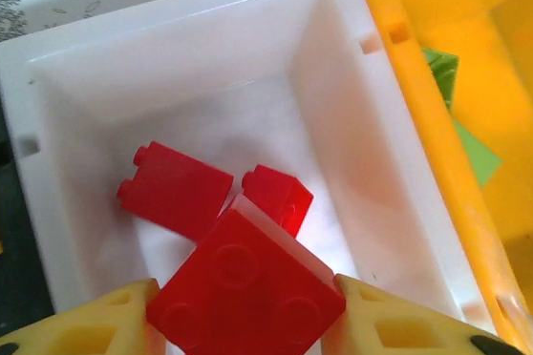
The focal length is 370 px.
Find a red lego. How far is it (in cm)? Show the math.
Pixel: (252, 298)
Opposite edges: (191, 255), (304, 351)
Apparent size = √((304 − 191)² + (351 − 255)²) = 148 px
Physical size ≈ 3.1 cm
Distance = focal length × physical size ÷ apparent size = 370 × 3.1 ÷ 148 = 7.8 cm
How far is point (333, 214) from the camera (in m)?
0.19
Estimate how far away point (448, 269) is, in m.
0.11
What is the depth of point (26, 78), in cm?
11.4
